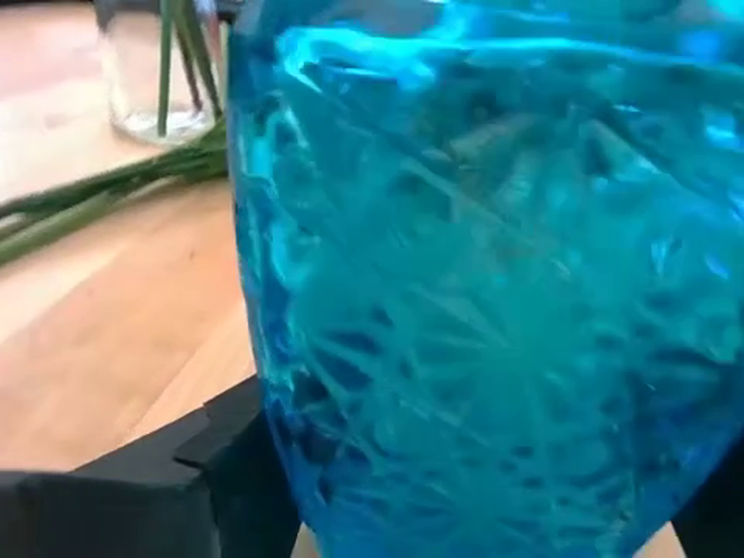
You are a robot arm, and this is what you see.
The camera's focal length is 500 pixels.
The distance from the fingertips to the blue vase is 0.06 meters.
